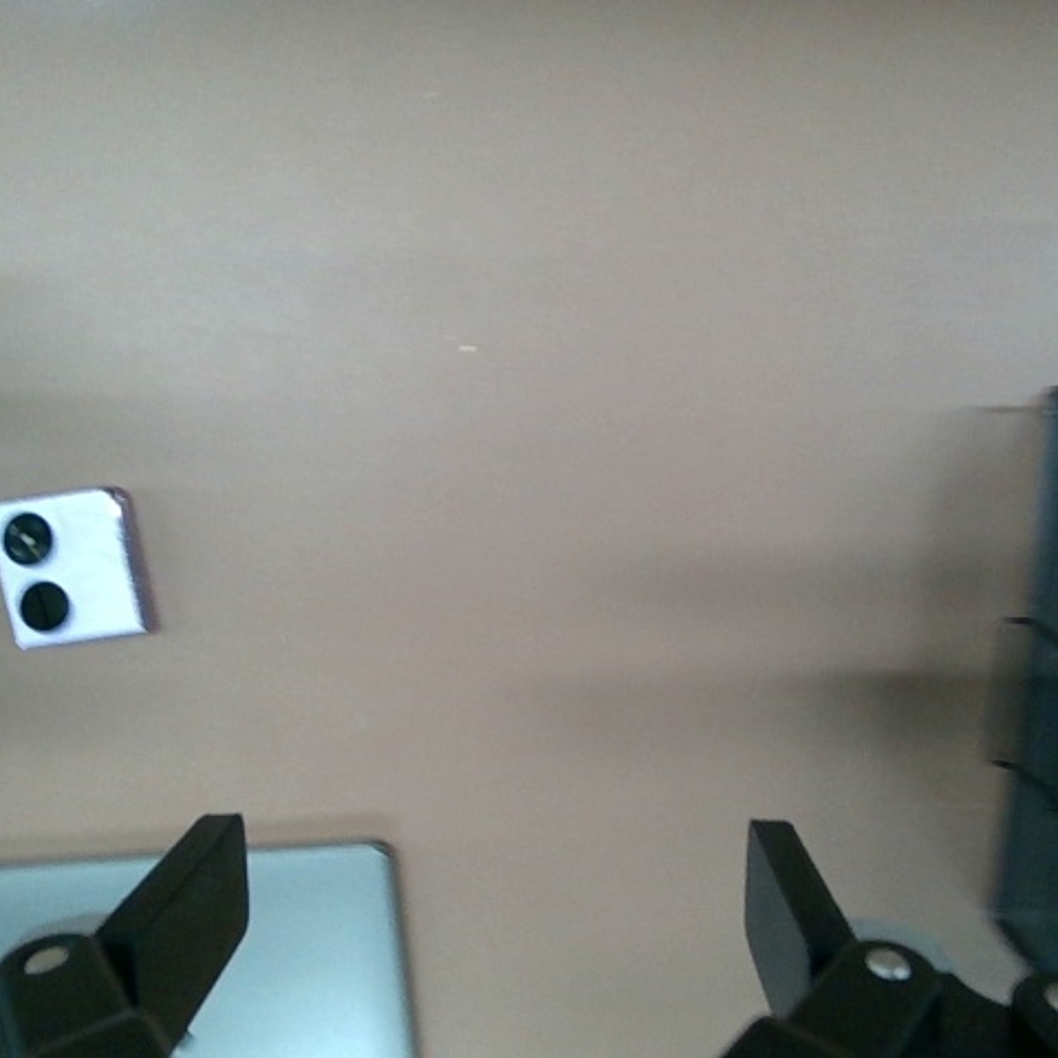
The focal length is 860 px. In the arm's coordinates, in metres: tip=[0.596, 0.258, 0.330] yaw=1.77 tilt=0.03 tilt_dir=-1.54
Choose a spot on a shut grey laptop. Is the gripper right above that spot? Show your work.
Shut grey laptop: at (309, 951)
Where the gripper would land: (553, 570)
Offset right in the image ≈ -0.154 m
Offset up in the image ≈ -0.238 m
Image right, in the arm's axes = (cos(yaw), sin(yaw)) = (cos(1.77), sin(1.77)) = (-0.198, 0.980)
Image up, in the arm's axes = (-sin(yaw), cos(yaw)) = (-0.980, -0.198)
Move = offset right × image right + offset up × image up = -0.154 × (-0.198, 0.980) + (-0.238) × (-0.980, -0.198) = (0.264, -0.104) m
Goal = tip + move = (0.596, 0.258) + (0.264, -0.104) = (0.860, 0.154) m
Length of the move = √(0.264² + (-0.104)²) = 0.284 m
Lined up (within 0.02 m)? 0.284 ≥ 0.02, so no
